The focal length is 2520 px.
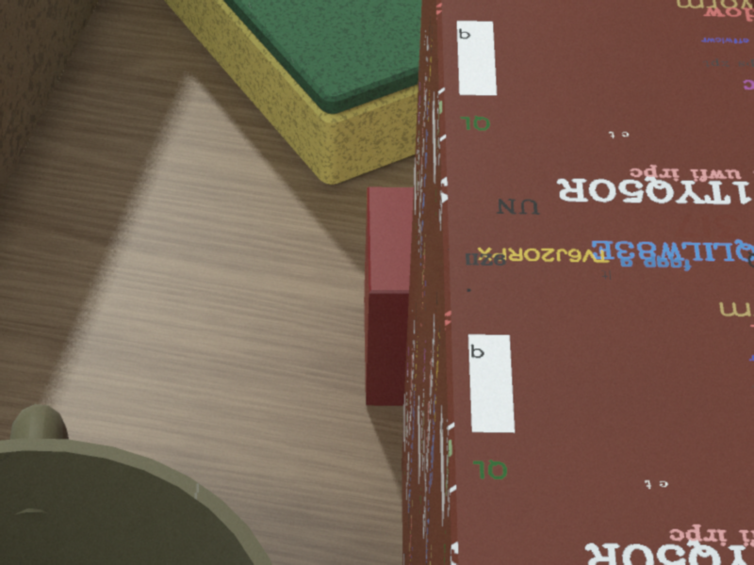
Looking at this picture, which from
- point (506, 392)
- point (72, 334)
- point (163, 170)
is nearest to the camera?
point (506, 392)

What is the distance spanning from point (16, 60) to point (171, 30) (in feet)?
0.23

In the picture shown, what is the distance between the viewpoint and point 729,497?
338 millimetres

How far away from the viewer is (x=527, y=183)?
383 millimetres

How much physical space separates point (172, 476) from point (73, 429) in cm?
15.1

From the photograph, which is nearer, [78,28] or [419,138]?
[419,138]

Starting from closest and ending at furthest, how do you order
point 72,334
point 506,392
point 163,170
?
point 506,392
point 72,334
point 163,170

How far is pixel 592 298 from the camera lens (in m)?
0.36

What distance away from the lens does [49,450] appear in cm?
44.9

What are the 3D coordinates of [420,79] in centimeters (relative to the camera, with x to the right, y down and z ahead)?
(0.9, -4.0, 49.2)

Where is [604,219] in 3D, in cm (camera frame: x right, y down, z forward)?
(3.4, -0.9, 37.7)

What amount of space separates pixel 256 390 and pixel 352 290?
1.64 inches

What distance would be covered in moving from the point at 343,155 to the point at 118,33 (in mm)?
90

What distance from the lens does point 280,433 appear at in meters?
0.59

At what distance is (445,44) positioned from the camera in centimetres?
40.7

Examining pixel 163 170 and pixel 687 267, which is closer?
pixel 687 267

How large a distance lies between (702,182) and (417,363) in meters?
0.11

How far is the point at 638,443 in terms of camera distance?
0.34 m

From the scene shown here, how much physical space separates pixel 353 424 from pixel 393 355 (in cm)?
2.1

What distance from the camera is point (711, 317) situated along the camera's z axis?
0.36 meters

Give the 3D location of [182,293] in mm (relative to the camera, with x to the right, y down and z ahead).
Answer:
(-48, 3, 627)

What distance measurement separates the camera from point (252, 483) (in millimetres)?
582

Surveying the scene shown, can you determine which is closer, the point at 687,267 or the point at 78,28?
the point at 687,267
